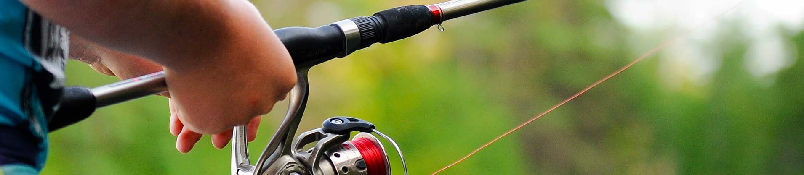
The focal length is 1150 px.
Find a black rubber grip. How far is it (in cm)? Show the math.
Location: (312, 44)
Edge pixels: (279, 38), (345, 45)
Span in pixels = sqrt((345 - 279)^2 + (45 - 38)^2) = 66 px
Physical span: about 5.5 cm
Distance from the camera = focal length * physical span / span in pixels = 1150 * 5.5 / 66 = 95.8 cm
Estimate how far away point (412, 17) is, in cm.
104.1
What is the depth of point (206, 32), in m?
0.807
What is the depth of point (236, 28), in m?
0.822
